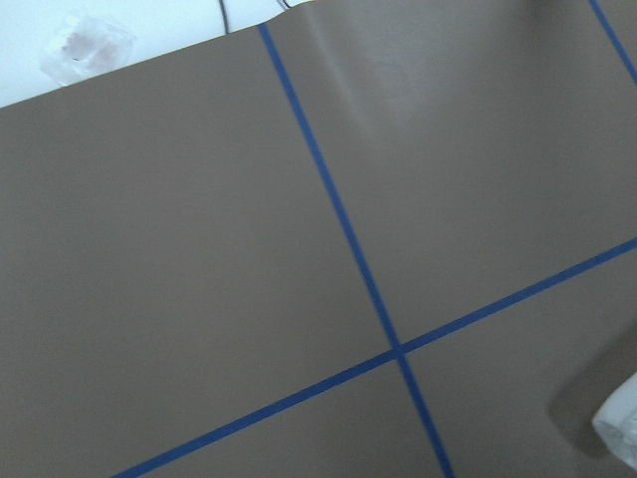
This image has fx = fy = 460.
From where the picture was taken, pixel <613, 70> is about 55 cm away.
Comparing how far pixel <553, 173> and pixel <39, 296> are from the camera, the farther is pixel <553, 173>.
Of pixel <154, 63> and pixel <117, 441>, the lower depth value goes to pixel <117, 441>.
From the viewpoint of this photo, pixel <192, 110> is 50 cm away.
Taking depth into account, pixel <39, 296> and pixel <117, 441> are 16 cm apart.
Along the camera's viewing axis, pixel <426, 405> is 46 cm out.
